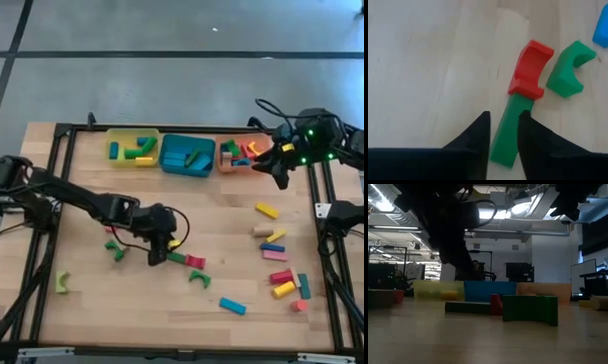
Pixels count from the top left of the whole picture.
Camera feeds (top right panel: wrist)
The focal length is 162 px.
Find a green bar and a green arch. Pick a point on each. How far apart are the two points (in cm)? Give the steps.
Green bar: pixel (508, 132), depth ≈ 16.0 cm
Green arch: pixel (568, 69), depth ≈ 17.7 cm
Gap across the image ≈ 9.5 cm
Depth gap = 17.7 - 16.0 = 1.7 cm
Straight-line distance = sqrt(gap across the image^2 + depth gap^2) = sqrt(9.5^2 + 1.7^2) = 9.7 cm
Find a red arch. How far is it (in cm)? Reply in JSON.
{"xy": [531, 70], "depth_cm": 18.6}
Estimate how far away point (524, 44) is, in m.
0.210
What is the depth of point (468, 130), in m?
0.075
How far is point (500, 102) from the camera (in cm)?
18.2
